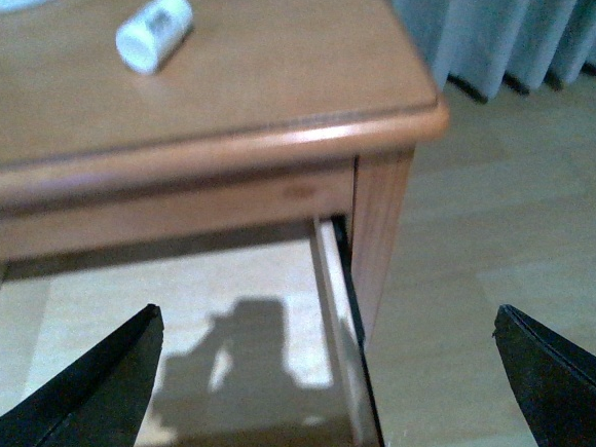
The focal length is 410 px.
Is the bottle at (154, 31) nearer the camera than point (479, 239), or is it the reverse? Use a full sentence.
Out of the bottle at (154, 31) and point (479, 239), closest to the camera is the bottle at (154, 31).
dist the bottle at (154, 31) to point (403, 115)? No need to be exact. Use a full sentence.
Going straight from the bottle at (154, 31) to point (403, 115) covers 17 cm.
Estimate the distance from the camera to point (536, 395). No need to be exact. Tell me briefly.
The scene depth at point (536, 395) is 9 cm.
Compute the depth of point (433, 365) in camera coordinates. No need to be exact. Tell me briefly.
Along the camera's viewing axis, point (433, 365) is 65 cm out.
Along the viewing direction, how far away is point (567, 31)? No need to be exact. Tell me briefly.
The distance between the lens and point (567, 31) is 88 cm.
